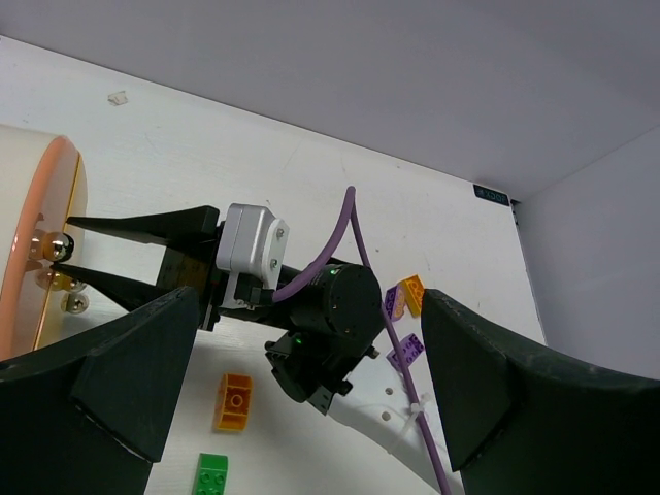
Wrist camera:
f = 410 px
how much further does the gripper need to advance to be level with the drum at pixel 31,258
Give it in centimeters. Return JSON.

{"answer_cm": 7.8}

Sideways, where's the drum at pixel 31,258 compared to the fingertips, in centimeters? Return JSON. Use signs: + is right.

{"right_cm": -18.5}

